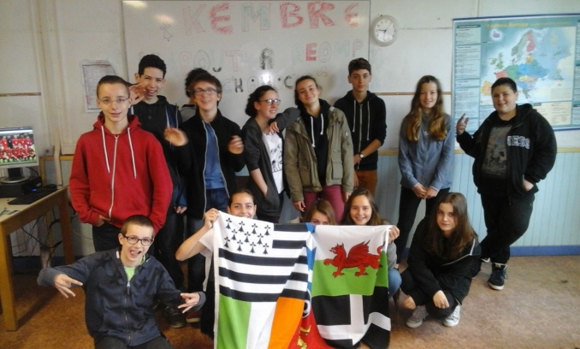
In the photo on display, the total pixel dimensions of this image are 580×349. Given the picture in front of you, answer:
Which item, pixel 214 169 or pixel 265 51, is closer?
pixel 214 169

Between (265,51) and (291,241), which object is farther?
(265,51)

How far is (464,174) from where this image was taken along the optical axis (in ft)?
11.5

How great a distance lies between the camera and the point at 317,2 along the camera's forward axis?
10.4 ft

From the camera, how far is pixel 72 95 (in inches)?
126

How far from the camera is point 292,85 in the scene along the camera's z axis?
3289 millimetres

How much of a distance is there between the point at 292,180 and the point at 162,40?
1530 mm

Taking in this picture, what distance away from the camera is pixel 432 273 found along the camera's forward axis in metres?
2.54

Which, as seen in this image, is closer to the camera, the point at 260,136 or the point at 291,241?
the point at 291,241

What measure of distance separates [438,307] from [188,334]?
1541 mm

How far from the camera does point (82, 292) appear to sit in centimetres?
307

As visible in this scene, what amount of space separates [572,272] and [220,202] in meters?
2.97

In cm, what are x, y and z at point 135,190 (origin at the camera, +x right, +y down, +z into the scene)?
(-86, 9, 223)

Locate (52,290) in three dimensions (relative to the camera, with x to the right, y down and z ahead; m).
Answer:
(-1.80, 0.88, 3.05)

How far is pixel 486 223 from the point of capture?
10.5 ft

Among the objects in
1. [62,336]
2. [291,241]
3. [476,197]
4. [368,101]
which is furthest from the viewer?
[476,197]

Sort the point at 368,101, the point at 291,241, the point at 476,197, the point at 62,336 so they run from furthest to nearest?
the point at 476,197 → the point at 368,101 → the point at 62,336 → the point at 291,241

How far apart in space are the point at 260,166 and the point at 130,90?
0.91 metres

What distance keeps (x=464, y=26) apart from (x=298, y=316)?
8.79 feet

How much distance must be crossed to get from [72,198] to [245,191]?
952 millimetres

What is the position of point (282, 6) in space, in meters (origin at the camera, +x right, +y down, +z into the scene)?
(-0.06, -1.32, 3.16)

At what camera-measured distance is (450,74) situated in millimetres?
3363

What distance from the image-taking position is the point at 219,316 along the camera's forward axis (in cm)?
200
